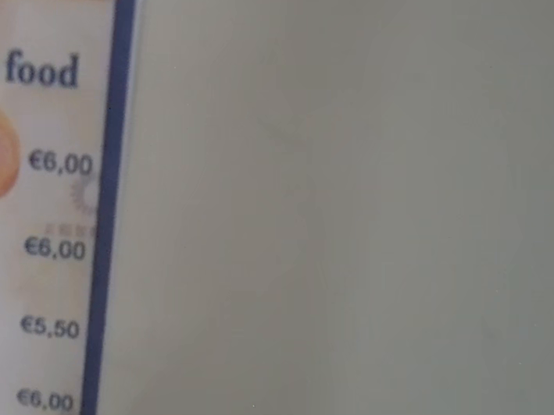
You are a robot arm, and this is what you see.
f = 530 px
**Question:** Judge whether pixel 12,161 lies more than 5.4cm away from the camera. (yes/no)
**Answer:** yes

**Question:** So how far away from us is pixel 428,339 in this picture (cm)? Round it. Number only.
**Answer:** 9

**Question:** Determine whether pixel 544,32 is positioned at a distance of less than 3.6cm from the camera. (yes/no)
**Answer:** no

